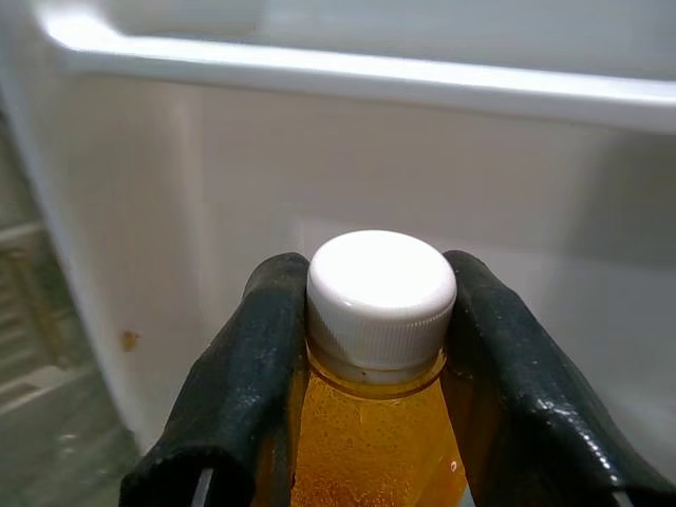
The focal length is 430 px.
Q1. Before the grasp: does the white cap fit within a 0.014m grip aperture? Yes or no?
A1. No.

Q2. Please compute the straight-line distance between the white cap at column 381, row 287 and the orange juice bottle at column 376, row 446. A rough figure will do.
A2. Around 0.03m.

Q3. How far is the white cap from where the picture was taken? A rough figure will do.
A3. Around 0.07m.

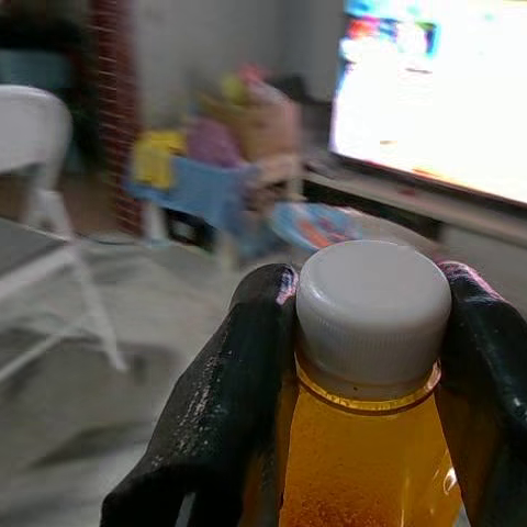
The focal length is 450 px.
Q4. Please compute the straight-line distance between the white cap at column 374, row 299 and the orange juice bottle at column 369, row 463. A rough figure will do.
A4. Around 0.04m.

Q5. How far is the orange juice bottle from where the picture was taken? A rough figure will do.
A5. Around 0.09m.

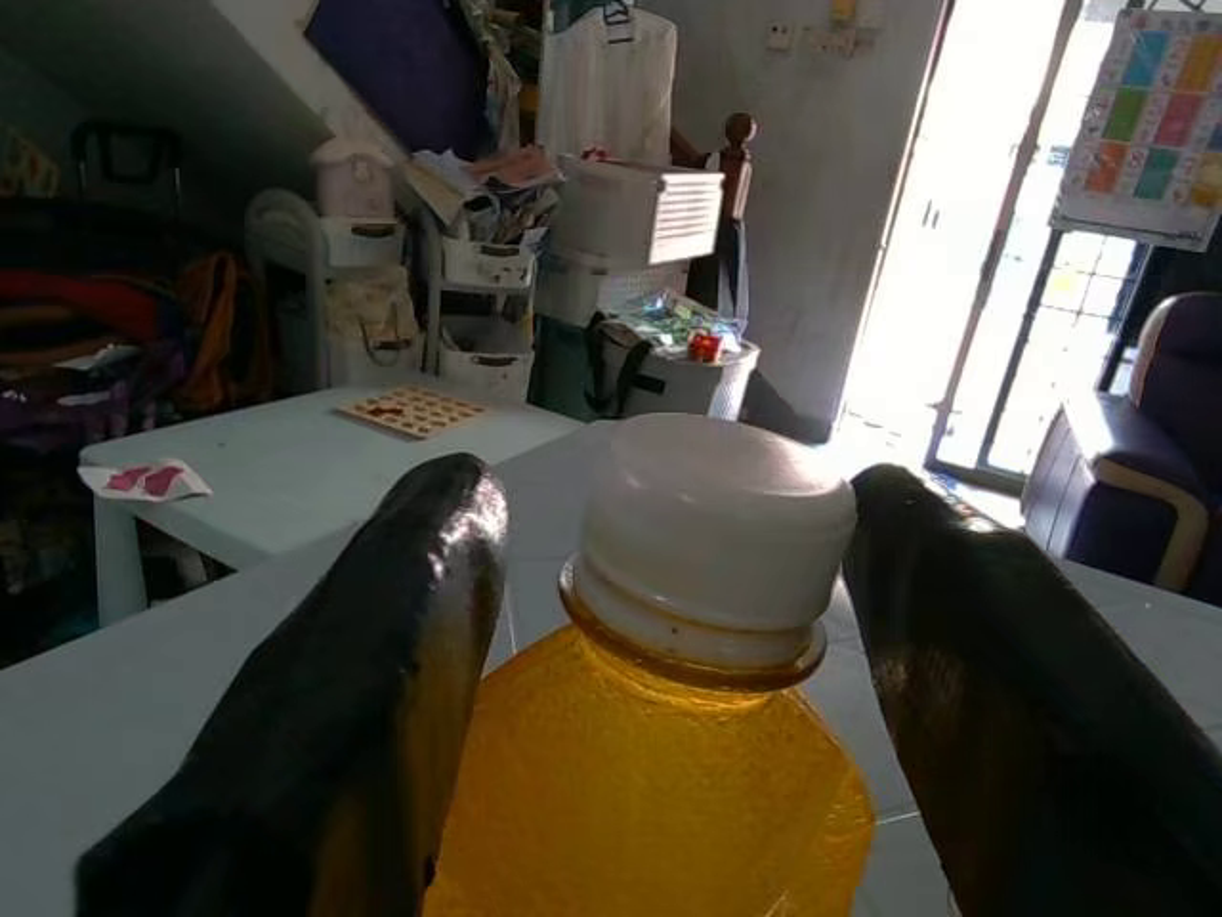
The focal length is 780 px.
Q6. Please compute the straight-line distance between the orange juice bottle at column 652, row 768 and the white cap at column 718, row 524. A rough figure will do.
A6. Around 0.03m.

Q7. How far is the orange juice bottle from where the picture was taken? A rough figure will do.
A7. Around 0.09m.

